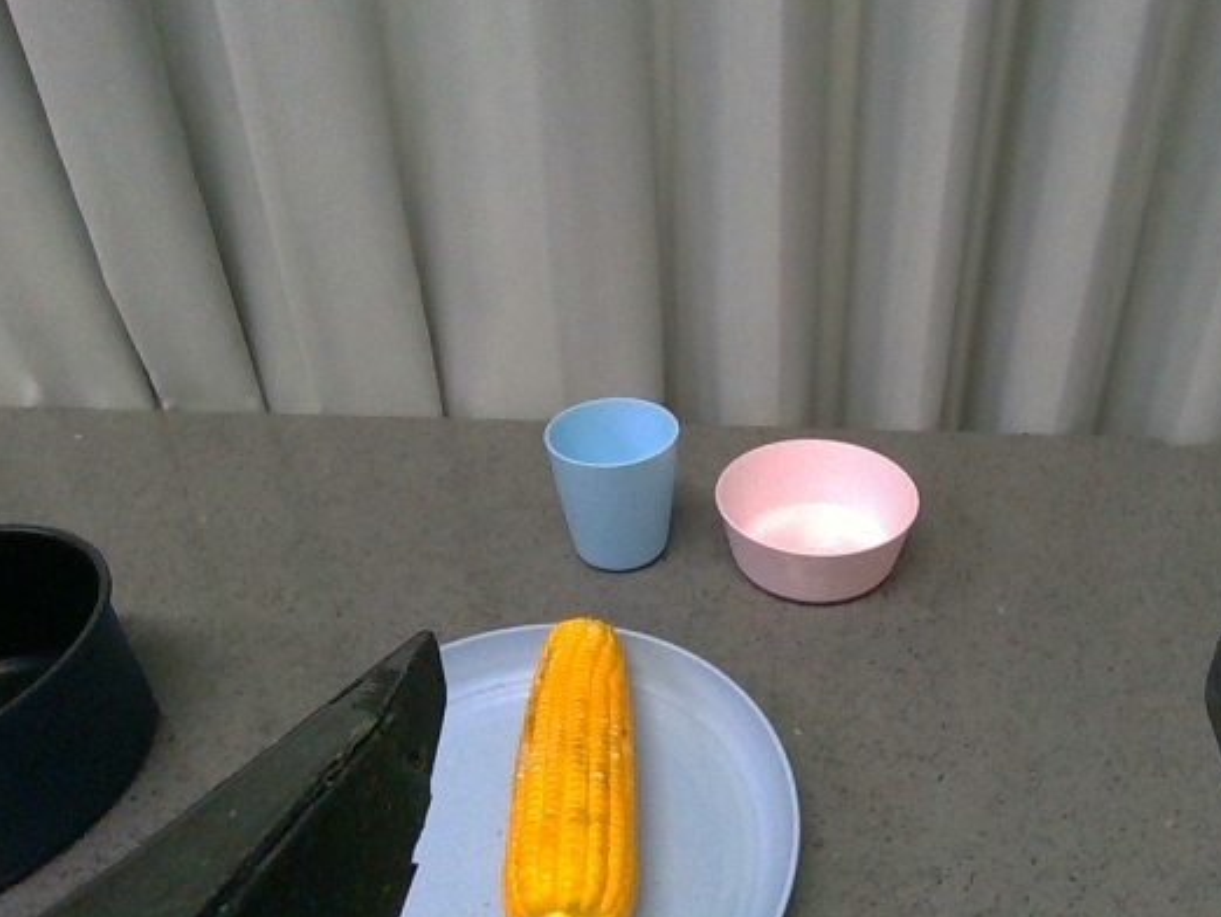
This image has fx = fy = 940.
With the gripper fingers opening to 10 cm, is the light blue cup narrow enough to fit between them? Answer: yes
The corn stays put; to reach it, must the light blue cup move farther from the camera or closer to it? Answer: closer
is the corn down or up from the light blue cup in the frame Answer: down
